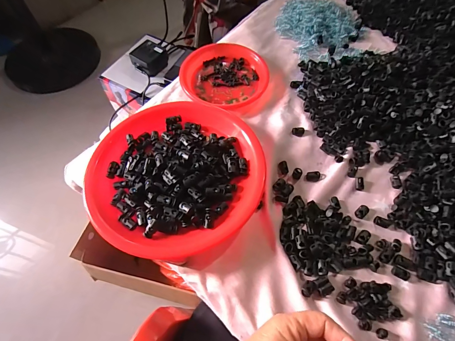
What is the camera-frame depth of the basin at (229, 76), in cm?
53.8
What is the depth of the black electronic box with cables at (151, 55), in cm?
76.6
